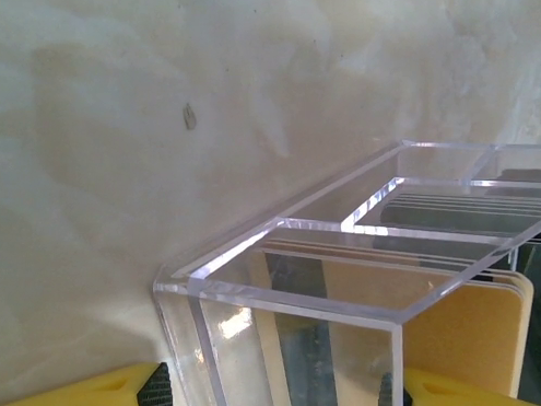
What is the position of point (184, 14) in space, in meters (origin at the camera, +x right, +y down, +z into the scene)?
(-0.016, -0.035, 0.081)

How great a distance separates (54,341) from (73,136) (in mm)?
36

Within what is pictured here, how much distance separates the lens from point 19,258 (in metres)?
0.069

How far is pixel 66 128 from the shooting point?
70 millimetres

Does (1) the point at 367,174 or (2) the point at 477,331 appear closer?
(2) the point at 477,331

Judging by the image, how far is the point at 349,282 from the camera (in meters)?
0.079

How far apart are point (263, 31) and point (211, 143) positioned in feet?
0.090

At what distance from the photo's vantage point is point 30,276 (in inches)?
2.77

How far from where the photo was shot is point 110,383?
0.077m

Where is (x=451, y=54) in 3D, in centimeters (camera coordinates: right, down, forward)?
(6.5, -5.3, 15.6)

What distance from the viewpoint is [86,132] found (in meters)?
0.073

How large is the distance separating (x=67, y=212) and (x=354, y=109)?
0.081m

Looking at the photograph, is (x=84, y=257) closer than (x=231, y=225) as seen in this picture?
Yes

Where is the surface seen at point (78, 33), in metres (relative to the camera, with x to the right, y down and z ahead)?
(-0.030, -0.027, 0.069)

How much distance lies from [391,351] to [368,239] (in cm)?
2.6

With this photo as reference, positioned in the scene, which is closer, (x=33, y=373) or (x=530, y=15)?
(x=33, y=373)

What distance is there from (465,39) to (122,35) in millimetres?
133

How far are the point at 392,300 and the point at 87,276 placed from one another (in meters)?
0.054

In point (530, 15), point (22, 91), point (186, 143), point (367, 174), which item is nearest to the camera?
point (22, 91)

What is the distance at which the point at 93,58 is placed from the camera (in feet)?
0.234

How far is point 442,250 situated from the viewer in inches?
3.24

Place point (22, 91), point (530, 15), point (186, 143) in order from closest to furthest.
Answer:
point (22, 91) → point (186, 143) → point (530, 15)

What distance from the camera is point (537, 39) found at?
21.3cm
